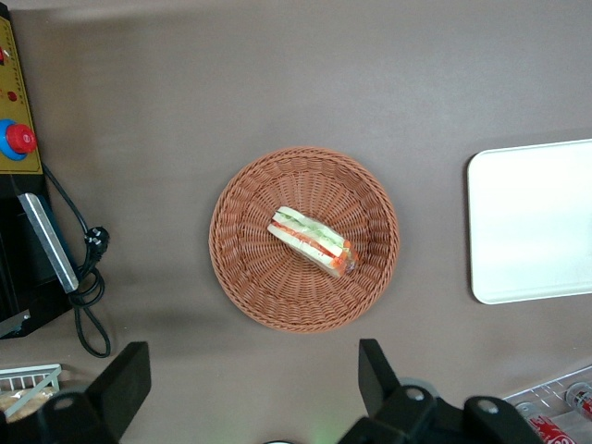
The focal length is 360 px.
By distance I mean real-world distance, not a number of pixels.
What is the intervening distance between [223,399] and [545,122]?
731mm

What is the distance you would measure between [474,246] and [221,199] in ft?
1.41

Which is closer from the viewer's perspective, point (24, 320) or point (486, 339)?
point (24, 320)

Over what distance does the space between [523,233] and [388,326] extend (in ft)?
0.92

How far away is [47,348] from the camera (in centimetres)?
63.1

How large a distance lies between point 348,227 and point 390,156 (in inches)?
5.35

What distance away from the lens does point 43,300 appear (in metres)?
0.54

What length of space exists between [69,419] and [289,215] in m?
0.47

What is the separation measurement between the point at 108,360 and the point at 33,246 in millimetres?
241

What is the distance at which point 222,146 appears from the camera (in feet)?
1.92

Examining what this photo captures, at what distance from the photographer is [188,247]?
60.8 centimetres

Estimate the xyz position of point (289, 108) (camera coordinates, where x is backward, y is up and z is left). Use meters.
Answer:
(-0.579, 0.191, 0.014)

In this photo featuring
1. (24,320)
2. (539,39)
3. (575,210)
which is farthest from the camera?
(575,210)

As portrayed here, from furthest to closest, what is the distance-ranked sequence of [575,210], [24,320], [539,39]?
[575,210] → [539,39] → [24,320]

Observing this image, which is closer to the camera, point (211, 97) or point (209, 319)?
point (211, 97)

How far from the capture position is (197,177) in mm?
592

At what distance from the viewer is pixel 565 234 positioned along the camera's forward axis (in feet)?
2.01

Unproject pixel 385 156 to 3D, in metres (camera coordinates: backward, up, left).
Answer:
(-0.592, 0.116, -0.143)

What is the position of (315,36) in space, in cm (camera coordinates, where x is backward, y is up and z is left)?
(-56.4, 30.0, -2.7)

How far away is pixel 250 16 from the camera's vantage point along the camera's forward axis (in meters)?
0.56

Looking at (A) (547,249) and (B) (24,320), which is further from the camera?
(A) (547,249)

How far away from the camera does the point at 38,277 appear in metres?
0.54

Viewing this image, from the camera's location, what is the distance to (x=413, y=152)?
0.59 metres
